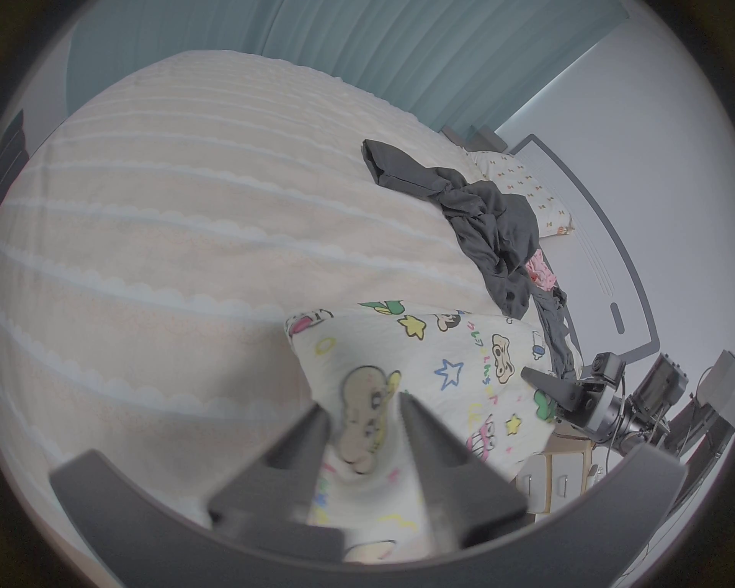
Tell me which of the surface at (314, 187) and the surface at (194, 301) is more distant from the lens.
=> the surface at (314, 187)
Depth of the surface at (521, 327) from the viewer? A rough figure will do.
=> around 17 cm
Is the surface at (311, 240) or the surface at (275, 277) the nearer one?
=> the surface at (275, 277)
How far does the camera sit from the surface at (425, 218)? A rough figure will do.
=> around 34 cm
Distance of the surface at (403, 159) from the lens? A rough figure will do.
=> around 32 cm
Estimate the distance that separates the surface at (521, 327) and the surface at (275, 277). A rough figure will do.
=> around 25 cm
